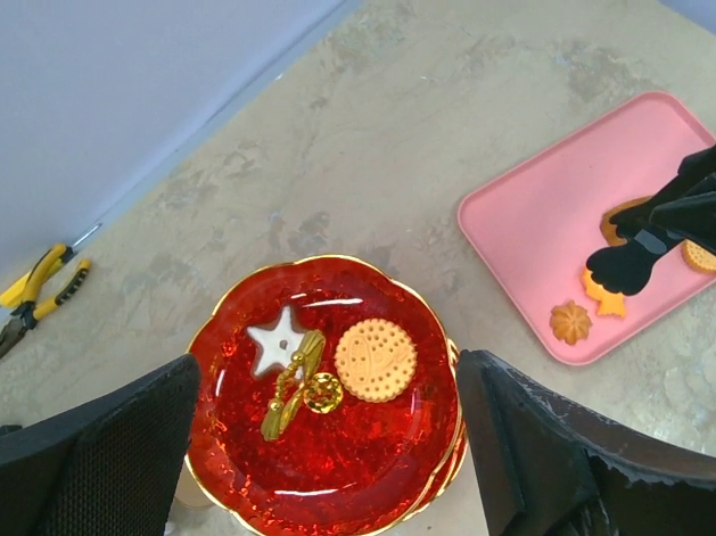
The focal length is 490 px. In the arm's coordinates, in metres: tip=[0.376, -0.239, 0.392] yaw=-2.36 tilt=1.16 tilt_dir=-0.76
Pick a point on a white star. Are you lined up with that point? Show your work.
White star: pixel (279, 340)
Going straight down, the gripper lands at: (367, 400)
Gap right in the image ≈ -0.052 m
Gap up in the image ≈ 0.035 m
Image right, in the arm's axes = (cos(yaw), sin(yaw)) = (cos(-2.36), sin(-2.36)) = (-0.710, -0.704)
Image up, in the arm's axes = (-sin(yaw), cos(yaw)) = (0.704, -0.710)
Move = gap right × image right + gap up × image up = -0.052 × (-0.710, -0.704) + 0.035 × (0.704, -0.710) = (0.062, 0.012) m
New position = tip + move = (0.376, -0.239) + (0.062, 0.012) = (0.438, -0.227) m
Length of the move = √(0.062² + 0.012²) = 0.063 m
Lined up (within 0.02 m)? 0.063 ≥ 0.02, so no
